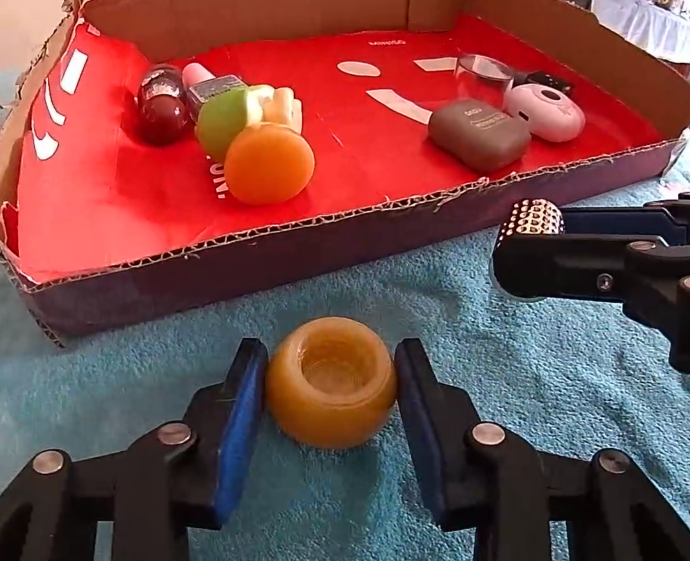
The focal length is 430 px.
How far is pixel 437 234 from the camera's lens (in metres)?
0.166

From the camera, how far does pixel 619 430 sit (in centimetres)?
12.4

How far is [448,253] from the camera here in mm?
175

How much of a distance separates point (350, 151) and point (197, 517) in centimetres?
18.4

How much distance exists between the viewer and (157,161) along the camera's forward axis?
0.195 meters

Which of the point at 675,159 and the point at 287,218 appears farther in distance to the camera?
the point at 675,159

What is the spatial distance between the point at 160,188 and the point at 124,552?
0.538 feet

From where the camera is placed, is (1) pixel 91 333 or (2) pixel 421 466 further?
(1) pixel 91 333

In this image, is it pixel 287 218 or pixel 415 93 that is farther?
pixel 415 93

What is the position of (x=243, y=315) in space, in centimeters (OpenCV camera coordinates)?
(-3.5, 1.3, 14.8)

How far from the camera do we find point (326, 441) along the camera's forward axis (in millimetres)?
107

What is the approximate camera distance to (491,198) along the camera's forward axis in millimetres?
152

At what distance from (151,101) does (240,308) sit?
131mm

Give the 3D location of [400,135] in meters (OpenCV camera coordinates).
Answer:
(0.031, -0.080, 0.227)

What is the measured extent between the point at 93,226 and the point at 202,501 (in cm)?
12.0

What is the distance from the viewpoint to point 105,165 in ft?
0.551

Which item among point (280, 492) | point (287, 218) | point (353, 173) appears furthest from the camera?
point (353, 173)

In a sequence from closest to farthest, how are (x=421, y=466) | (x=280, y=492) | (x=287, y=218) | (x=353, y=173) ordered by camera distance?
(x=421, y=466)
(x=280, y=492)
(x=287, y=218)
(x=353, y=173)

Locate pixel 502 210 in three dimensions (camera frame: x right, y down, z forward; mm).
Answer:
(66, -28, 169)

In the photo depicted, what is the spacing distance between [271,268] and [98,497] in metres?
0.091

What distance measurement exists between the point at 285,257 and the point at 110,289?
0.056m

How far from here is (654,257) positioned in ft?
0.272

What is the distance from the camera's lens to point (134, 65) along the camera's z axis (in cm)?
24.8
